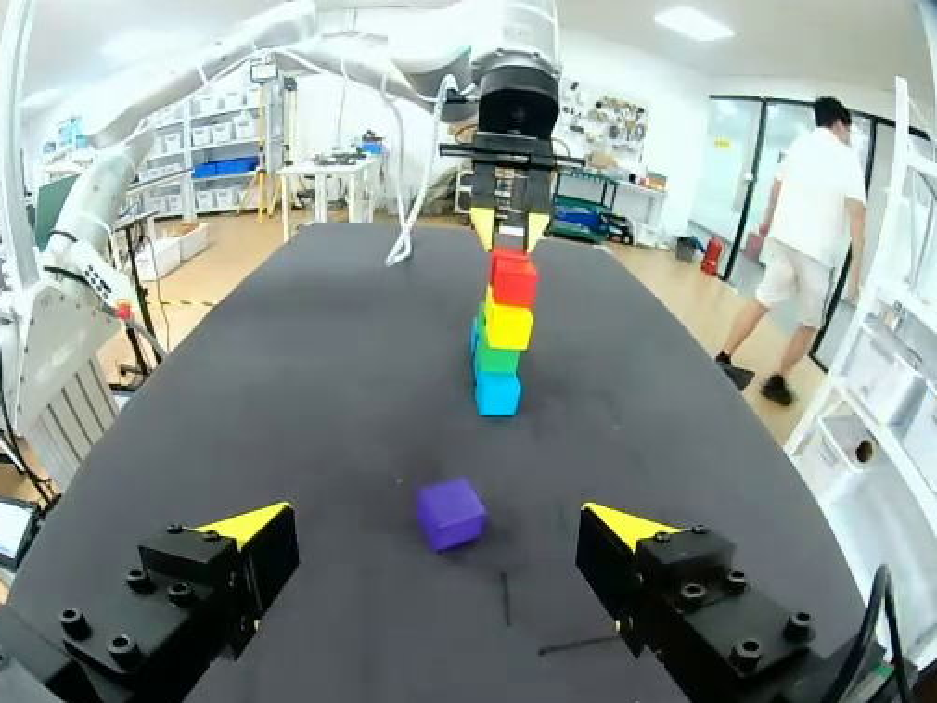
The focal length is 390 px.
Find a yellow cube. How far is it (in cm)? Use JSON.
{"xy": [507, 321], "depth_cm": 29.9}
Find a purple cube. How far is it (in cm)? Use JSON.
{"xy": [449, 507], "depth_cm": 21.3}
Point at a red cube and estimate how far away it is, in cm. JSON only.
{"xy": [516, 275], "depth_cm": 28.7}
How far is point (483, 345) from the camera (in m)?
0.331
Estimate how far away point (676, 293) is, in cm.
304.3
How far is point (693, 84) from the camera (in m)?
3.250
